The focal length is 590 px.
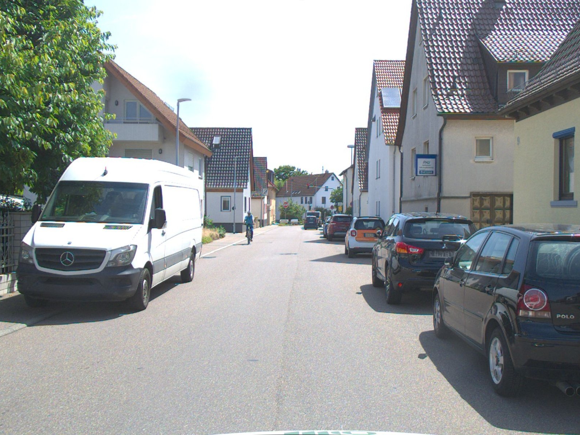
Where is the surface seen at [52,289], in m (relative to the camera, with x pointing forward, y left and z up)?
(9.01, 3.63, -1.05)

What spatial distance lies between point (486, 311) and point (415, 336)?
7.72 feet

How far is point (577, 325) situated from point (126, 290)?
21.6 ft

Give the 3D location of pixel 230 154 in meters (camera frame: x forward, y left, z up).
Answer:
(55.58, 5.68, 5.65)

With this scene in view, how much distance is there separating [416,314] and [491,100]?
14612mm

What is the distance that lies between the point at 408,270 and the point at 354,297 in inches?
60.1

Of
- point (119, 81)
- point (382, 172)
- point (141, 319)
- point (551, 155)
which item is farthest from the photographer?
point (382, 172)

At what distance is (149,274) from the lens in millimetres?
10022

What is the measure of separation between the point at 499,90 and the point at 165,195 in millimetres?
14921

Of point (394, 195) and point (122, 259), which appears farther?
point (394, 195)

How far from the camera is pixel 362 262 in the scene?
20.2 metres

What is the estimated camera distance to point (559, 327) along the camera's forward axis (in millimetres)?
4587

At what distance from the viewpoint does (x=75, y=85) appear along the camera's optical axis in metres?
12.4

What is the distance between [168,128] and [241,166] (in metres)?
22.9

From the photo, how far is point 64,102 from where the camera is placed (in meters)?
10.1

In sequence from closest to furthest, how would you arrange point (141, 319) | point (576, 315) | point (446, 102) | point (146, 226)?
point (576, 315) < point (141, 319) < point (146, 226) < point (446, 102)

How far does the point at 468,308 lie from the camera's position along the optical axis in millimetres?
6243

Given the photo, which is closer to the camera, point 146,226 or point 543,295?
point 543,295

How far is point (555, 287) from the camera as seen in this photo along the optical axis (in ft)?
15.6

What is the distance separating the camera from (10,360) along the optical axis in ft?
21.5

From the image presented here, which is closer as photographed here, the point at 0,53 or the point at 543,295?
the point at 543,295

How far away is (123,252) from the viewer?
9.29 meters

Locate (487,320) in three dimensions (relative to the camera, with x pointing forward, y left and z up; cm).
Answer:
(554, -188, -94)
